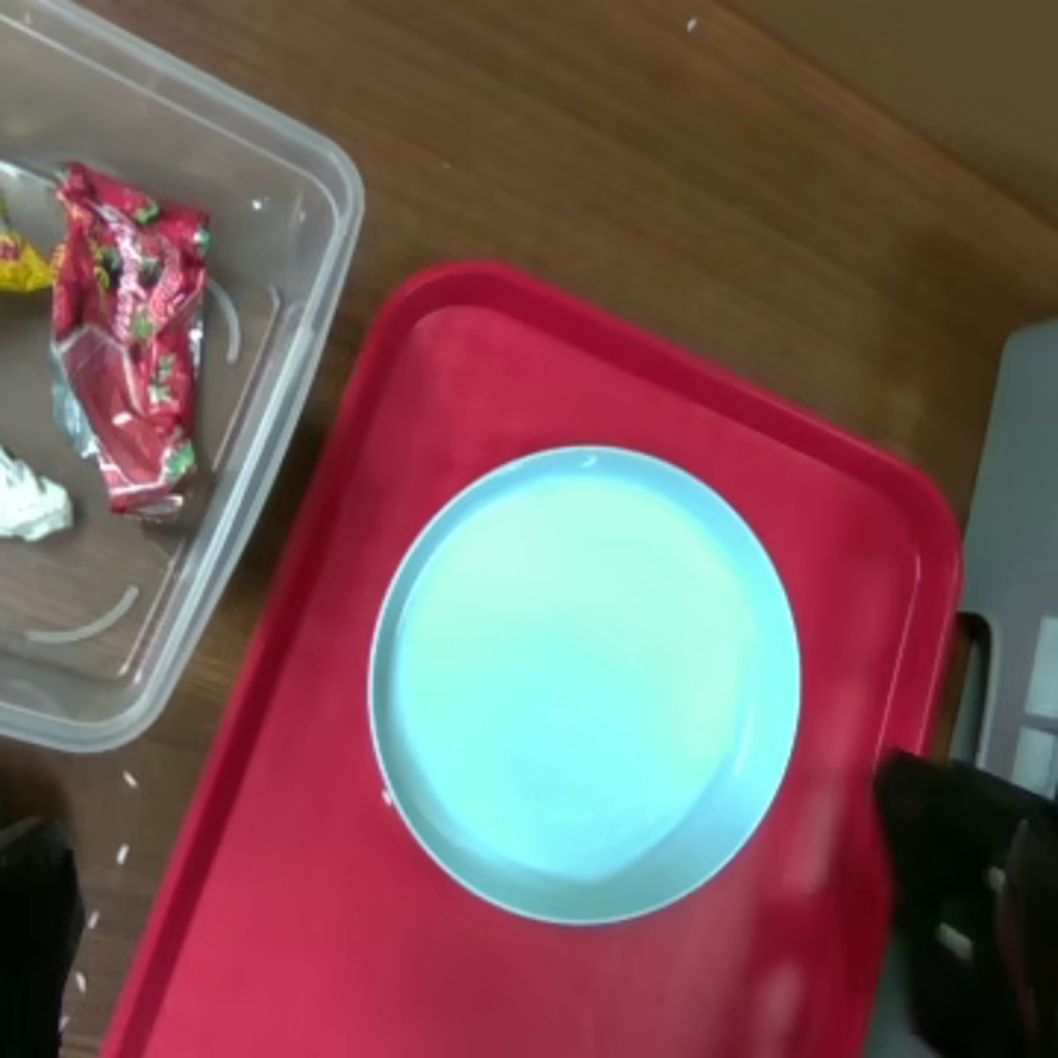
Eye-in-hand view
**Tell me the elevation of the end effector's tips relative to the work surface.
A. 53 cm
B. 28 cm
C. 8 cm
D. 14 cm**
B

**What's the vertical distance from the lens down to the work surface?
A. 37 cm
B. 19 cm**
A

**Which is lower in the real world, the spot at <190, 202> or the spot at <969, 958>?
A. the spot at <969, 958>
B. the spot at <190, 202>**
B

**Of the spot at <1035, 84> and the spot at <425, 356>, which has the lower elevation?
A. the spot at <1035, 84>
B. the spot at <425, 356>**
B

